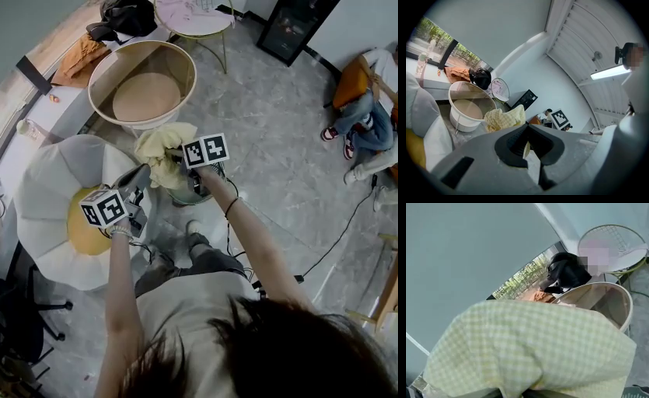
| line length point [443, 270] to the cloth at [529, 347] | 1082 millimetres |
| the cloth at [529, 347] camera depth | 88 millimetres |
| shallower of point [582, 345] and point [591, 247] | point [582, 345] |
| point [489, 284] distance from viewpoint | 997 millimetres |
| point-to-point distance point [470, 333]–point [591, 247] | 1063 millimetres |
| point [543, 388] depth from viewpoint | 79 millimetres |
| distance camera to point [470, 333] | 95 millimetres |
